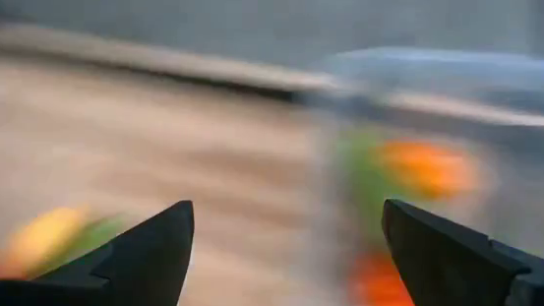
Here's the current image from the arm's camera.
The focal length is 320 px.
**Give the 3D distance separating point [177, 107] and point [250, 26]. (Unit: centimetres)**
14.7 centimetres.

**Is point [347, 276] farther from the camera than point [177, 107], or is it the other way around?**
Point [177, 107].

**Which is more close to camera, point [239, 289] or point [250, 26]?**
Point [239, 289].

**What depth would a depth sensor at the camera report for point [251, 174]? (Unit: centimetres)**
37.8 centimetres.

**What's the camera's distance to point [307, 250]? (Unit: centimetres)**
34.6 centimetres.

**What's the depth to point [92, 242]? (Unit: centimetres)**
34.9 centimetres.

